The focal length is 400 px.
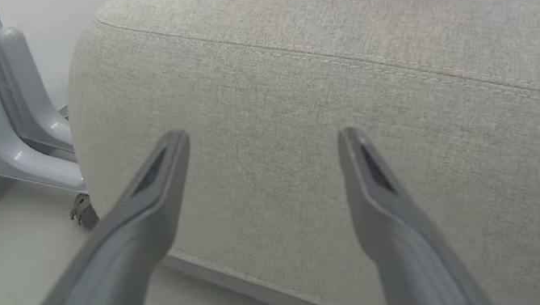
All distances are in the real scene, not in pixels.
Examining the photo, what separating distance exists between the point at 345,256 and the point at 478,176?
0.116 meters

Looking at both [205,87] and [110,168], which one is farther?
[110,168]

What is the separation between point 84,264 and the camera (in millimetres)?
70

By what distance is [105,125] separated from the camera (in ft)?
1.085

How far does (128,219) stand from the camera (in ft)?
0.257

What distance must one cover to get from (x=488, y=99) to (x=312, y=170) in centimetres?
11.6

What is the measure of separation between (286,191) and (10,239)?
47.1 centimetres

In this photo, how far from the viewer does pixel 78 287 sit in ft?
0.216

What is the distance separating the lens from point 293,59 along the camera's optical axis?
25.7 centimetres

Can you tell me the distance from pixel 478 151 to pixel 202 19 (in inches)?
8.14

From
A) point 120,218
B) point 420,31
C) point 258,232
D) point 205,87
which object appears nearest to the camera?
point 120,218

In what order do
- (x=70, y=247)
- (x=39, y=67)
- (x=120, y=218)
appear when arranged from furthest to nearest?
(x=39, y=67)
(x=70, y=247)
(x=120, y=218)

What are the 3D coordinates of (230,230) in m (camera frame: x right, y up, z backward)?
(-0.032, -0.063, -0.335)

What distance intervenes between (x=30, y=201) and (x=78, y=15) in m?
0.313

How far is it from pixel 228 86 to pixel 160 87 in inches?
2.23

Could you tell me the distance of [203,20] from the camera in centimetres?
28.6

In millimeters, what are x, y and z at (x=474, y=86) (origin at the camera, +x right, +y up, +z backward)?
(119, 38, -225)

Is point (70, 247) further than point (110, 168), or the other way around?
point (70, 247)

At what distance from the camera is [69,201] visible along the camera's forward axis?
0.610 metres

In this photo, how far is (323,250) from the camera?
30.8 cm

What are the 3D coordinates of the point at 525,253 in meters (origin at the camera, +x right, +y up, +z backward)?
(0.157, -0.062, -0.245)

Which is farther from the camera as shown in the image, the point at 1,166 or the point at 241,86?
the point at 1,166

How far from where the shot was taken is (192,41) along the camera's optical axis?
11.11 inches
